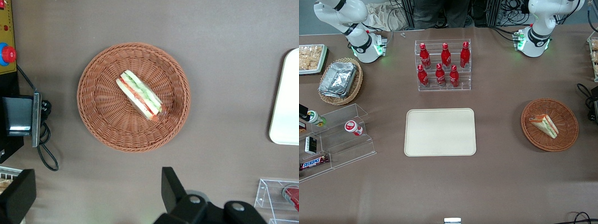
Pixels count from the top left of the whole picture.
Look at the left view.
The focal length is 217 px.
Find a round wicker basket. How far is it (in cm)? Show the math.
Pixel: (98, 123)
Endpoints: (76, 97), (190, 97)
Apparent size = 190 - 76 = 114 px
Physical size ≈ 29.3 cm
Distance from the camera = focal length × physical size / apparent size = 217 × 29.3 / 114 = 55.8 cm
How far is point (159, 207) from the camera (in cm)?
70.0
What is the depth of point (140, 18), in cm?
56.4
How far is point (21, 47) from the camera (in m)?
0.607
